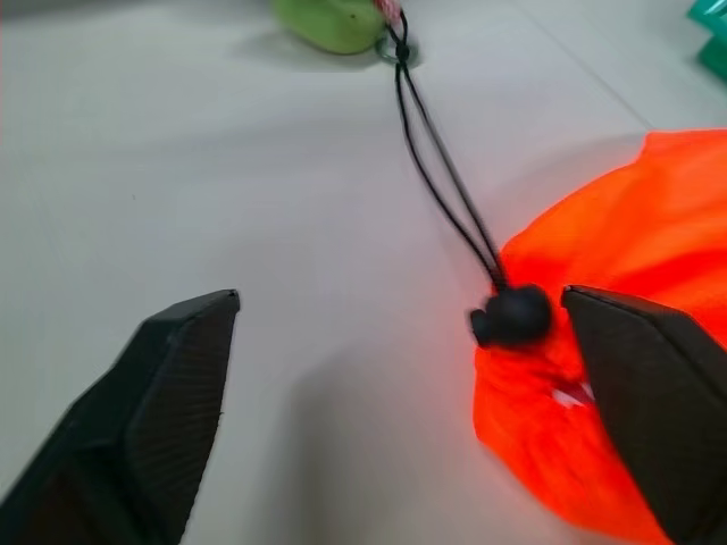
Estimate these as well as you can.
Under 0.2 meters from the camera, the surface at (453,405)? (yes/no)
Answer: Yes
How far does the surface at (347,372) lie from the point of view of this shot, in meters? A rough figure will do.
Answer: 0.13 meters
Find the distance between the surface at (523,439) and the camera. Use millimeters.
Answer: 102 millimeters
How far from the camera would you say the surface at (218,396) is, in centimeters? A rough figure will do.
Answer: 9 centimeters
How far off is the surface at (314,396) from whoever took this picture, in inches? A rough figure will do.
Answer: 5 inches
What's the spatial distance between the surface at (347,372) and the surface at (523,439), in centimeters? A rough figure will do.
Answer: 5 centimeters
